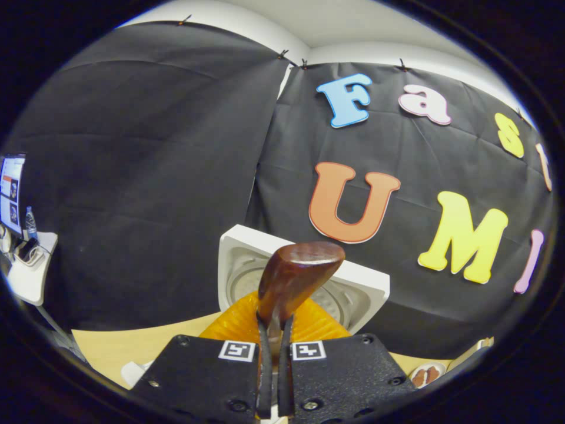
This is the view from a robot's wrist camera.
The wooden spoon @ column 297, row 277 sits 0.08 metres from the camera.
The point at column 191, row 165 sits 0.66 metres from the camera.
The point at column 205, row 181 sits 0.69 metres from the camera.
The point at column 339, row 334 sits 0.08 metres from the camera.
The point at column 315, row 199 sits 0.69 metres from the camera.
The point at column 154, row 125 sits 0.64 metres from the camera.
